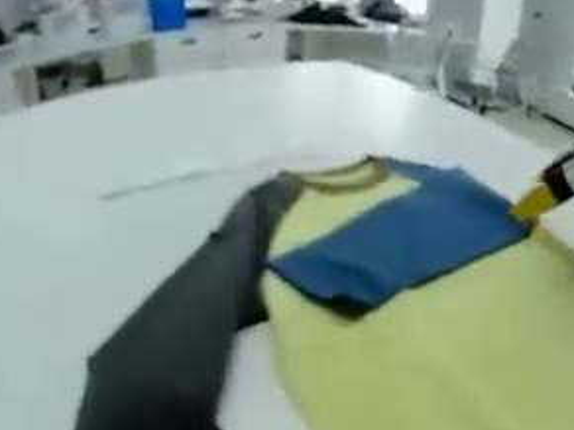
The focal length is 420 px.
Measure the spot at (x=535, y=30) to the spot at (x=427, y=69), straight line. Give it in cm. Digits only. 280.5
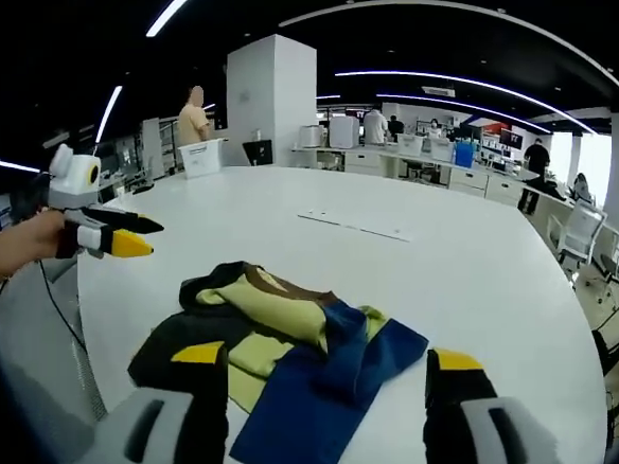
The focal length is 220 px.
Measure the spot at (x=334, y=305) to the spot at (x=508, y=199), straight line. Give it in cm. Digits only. 232.2
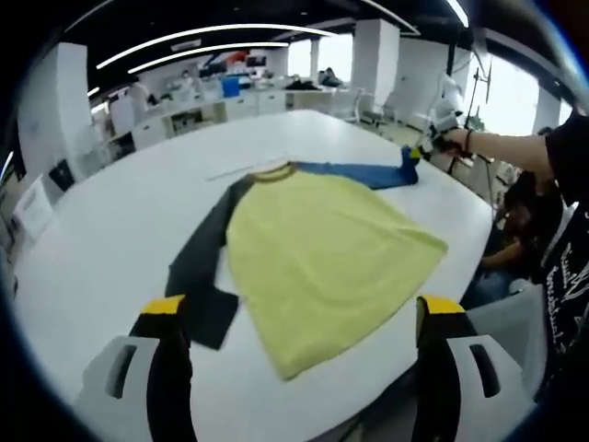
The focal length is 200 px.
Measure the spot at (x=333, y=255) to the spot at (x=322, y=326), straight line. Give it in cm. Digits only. 11.8
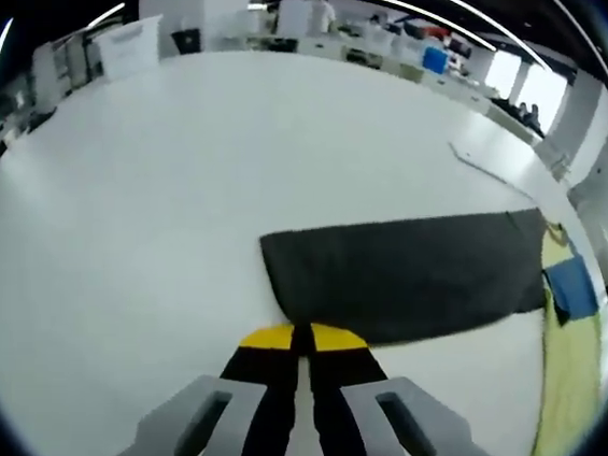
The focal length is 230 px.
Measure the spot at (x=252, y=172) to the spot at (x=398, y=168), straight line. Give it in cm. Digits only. 16.2
